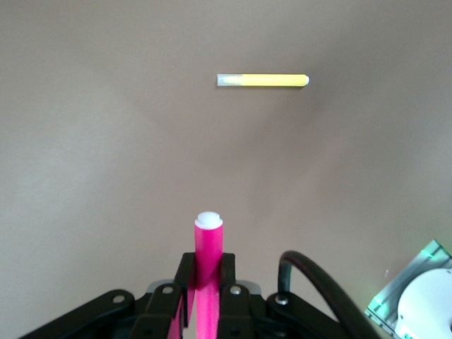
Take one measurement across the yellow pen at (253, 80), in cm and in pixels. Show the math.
Actual span ≈ 13.1 cm
Edge pixels: (217, 80), (308, 80)
Apparent span = 308 - 217 = 91 px
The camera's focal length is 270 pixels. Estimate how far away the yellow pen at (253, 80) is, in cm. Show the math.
Depth = focal length × actual span / apparent span = 270 × 13.1 / 91 = 38.9 cm
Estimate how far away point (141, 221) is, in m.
0.413
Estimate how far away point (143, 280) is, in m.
0.437
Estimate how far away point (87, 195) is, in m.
0.391
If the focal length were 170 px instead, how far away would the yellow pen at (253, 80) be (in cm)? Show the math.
Depth = focal length × actual span / apparent span = 170 × 13.1 / 91 = 24.5 cm
